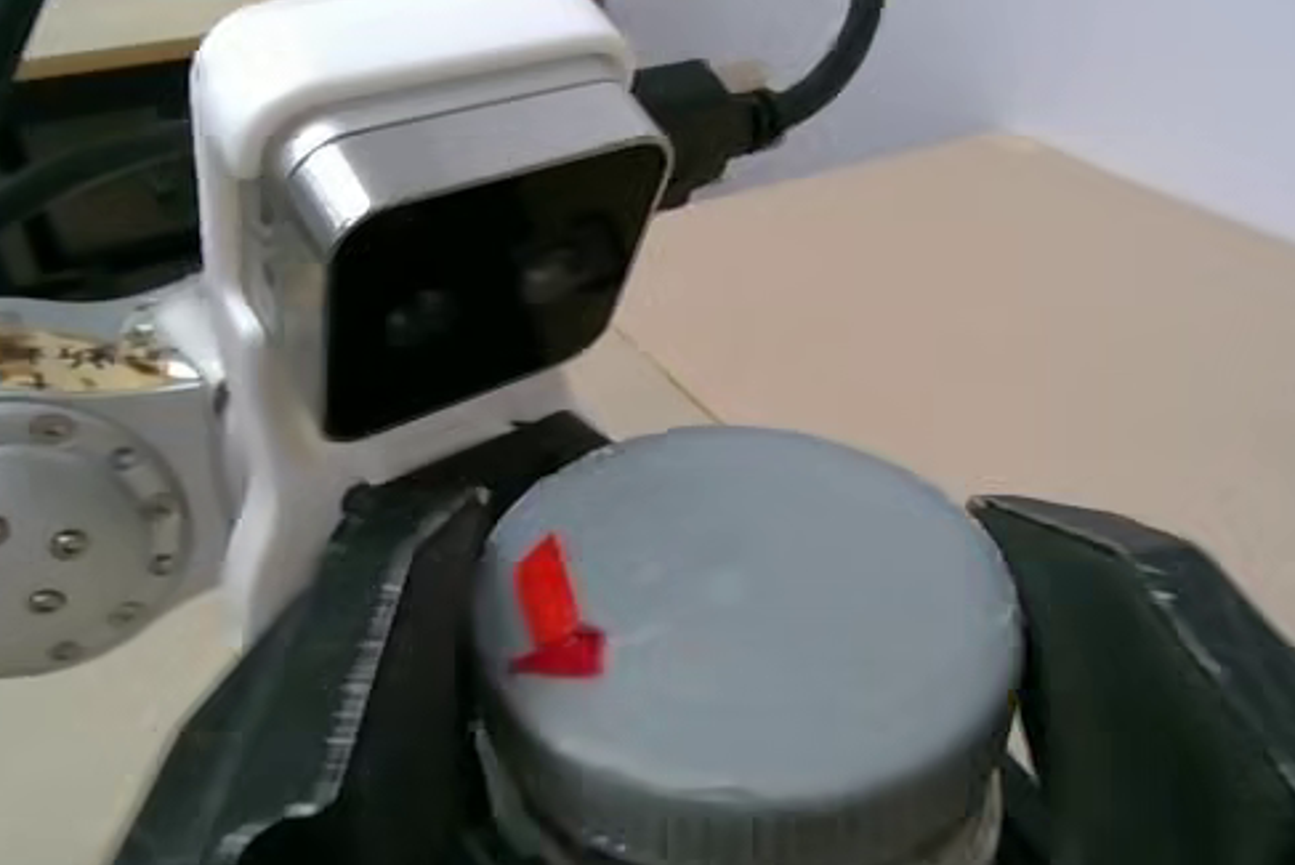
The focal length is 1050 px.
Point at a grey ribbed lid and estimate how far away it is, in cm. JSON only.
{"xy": [751, 634], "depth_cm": 8.3}
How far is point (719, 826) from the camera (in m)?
0.074
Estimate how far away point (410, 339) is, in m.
0.117
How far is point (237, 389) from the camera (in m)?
0.143
